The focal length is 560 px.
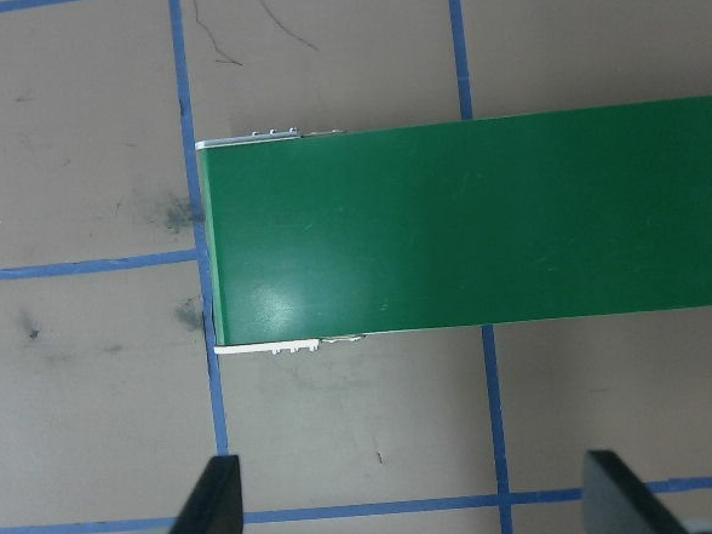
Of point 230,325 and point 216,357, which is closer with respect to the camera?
point 230,325

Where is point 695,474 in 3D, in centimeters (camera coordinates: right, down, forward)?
(28.5, 17.4, 46.5)

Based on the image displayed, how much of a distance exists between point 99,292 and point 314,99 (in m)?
0.26

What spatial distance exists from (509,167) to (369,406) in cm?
23.3

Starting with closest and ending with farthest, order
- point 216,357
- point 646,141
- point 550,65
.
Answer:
point 646,141
point 550,65
point 216,357

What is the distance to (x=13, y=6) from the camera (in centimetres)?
50.5

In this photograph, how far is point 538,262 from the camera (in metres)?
0.40

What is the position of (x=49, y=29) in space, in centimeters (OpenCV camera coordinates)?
(-27.5, -21.3, 50.3)

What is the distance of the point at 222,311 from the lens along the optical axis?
426mm

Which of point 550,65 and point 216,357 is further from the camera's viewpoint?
point 216,357

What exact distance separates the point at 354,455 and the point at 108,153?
345 mm

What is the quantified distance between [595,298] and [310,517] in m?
0.31

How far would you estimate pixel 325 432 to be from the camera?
1.616 feet

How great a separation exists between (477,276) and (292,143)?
169 millimetres

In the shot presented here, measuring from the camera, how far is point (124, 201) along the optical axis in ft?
1.65

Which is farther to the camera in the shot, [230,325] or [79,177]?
[79,177]

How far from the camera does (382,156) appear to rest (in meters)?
0.41

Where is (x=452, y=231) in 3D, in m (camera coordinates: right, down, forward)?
(0.071, -0.026, 0.409)

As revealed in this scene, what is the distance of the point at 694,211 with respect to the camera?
1.291ft

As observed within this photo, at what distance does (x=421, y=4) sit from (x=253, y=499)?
455mm

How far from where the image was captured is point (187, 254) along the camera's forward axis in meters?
0.50

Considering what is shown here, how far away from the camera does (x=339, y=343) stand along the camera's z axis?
48.9cm

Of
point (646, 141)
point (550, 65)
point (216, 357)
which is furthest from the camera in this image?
point (216, 357)
